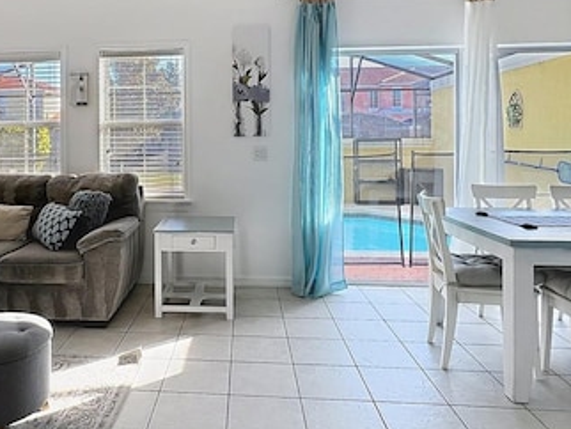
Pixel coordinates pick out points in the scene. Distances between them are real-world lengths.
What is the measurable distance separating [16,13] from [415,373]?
4.12 metres

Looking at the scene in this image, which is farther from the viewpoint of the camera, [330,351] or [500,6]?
[500,6]

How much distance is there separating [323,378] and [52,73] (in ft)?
10.8

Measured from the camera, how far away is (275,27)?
3.85 m

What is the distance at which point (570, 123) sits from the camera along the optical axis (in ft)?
14.2

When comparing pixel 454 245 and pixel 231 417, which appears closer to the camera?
pixel 231 417

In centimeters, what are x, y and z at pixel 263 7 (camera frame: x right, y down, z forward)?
(-21, -179, 381)

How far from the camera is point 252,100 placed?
3.90 m

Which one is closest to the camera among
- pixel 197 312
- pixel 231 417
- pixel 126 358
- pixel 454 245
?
pixel 231 417

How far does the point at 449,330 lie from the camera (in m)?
2.91

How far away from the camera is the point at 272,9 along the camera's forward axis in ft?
12.5

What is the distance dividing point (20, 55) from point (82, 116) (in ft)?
2.61

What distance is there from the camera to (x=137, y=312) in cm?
342

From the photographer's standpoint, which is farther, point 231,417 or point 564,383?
point 564,383

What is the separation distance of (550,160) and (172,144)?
10.5 feet

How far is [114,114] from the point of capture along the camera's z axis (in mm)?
3861

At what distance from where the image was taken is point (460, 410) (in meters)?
2.51

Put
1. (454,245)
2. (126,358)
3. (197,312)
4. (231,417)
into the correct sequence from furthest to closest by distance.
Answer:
(454,245) > (197,312) > (126,358) > (231,417)

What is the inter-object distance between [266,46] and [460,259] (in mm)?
2185

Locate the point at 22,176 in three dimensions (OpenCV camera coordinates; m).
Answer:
(-2.24, -0.32, 3.58)

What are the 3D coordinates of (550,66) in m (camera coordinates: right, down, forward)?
(2.17, -1.29, 4.24)

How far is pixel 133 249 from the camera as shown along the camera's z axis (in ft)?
11.6

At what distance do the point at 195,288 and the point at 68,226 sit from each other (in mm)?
1231
